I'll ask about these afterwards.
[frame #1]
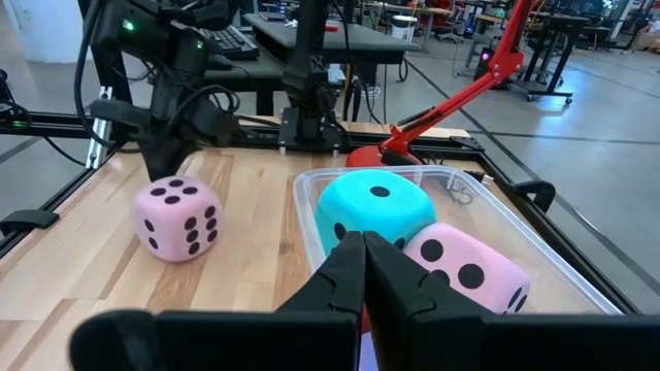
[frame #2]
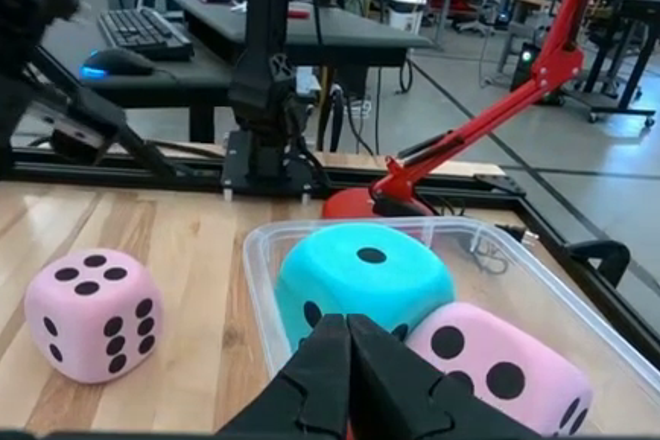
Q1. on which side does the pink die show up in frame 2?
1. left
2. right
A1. 1. left

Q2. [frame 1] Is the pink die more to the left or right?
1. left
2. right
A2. 1. left

